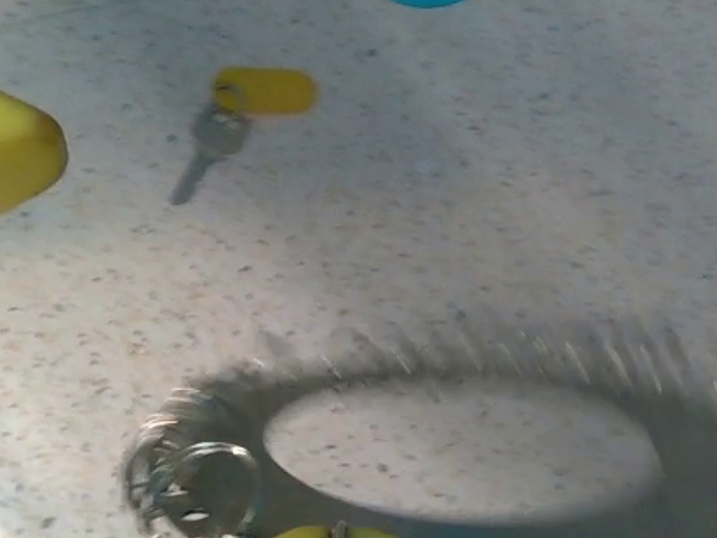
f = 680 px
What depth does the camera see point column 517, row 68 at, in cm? Around 34.1cm.
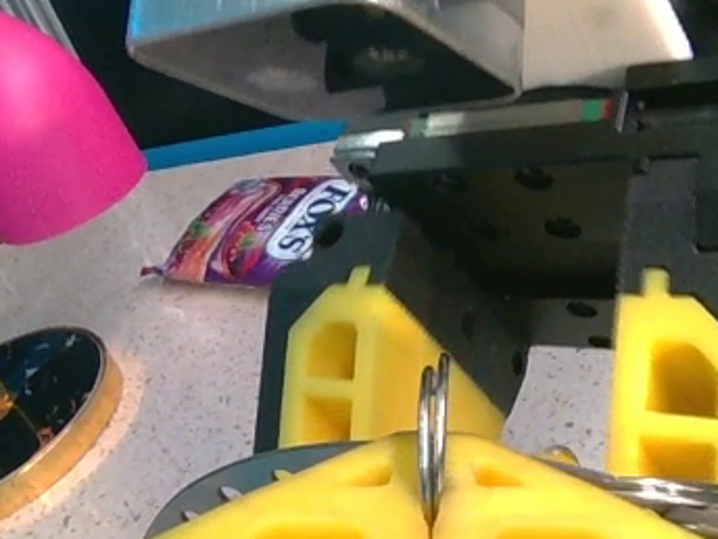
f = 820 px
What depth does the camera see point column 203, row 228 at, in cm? Around 60.8cm.
